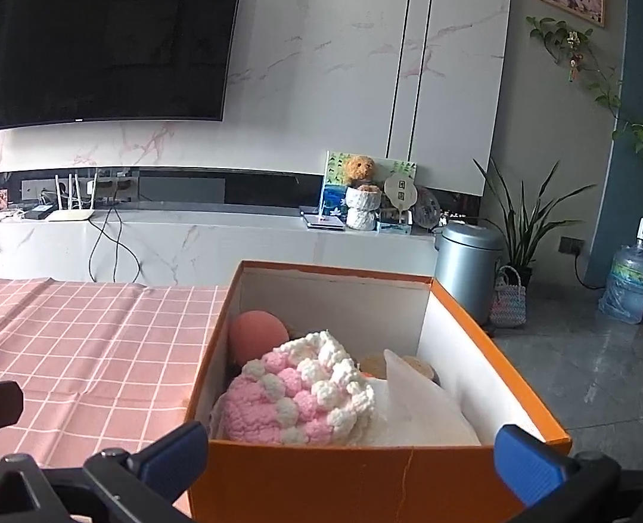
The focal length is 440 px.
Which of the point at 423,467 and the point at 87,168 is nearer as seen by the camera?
the point at 423,467

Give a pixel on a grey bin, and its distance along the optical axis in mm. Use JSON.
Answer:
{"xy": [468, 264], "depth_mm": 1549}

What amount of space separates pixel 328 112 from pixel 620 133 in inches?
61.95

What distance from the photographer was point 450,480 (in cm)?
20.4

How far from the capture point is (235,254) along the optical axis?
1655 millimetres

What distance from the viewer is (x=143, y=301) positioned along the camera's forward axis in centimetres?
62.7

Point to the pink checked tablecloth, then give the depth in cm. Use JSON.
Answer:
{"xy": [62, 337], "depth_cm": 49.3}

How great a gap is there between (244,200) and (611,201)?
190.0cm

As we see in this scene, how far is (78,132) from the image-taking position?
1.663 metres

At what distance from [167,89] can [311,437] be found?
1660mm

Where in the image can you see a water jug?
(628, 282)

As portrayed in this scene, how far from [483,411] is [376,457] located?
0.168 m

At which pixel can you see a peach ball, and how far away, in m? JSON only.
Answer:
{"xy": [258, 337], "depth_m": 0.373}

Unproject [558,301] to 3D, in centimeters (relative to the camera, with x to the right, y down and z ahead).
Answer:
(124.2, 18.2, 211.3)

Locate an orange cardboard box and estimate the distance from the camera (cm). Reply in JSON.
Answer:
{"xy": [348, 485], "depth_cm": 20.1}

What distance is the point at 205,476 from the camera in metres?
0.194

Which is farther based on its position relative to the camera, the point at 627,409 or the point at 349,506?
the point at 627,409

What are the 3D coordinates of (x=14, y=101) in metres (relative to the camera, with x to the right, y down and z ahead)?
(-1.301, -0.724, 1.475)

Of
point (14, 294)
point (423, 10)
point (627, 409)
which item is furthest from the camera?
point (423, 10)

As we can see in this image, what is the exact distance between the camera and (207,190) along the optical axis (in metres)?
1.833

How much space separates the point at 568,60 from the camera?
1837mm

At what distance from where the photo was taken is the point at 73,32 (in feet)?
4.729
